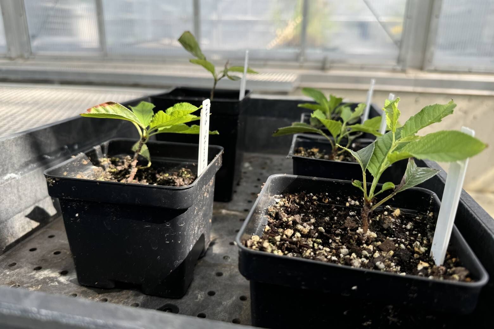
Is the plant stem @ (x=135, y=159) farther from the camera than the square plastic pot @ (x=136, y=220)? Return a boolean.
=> True
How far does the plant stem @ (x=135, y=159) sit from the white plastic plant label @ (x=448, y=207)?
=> Approx. 21.2cm
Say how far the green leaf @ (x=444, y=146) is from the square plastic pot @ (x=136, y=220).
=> Approx. 18.4cm
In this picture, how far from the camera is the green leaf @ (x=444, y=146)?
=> Approx. 23.3cm
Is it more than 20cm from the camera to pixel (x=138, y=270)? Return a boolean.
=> True
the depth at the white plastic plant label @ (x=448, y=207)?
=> Approx. 24.4cm
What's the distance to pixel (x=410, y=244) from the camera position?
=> Approx. 27.5cm
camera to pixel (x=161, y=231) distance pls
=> Approx. 30.2cm
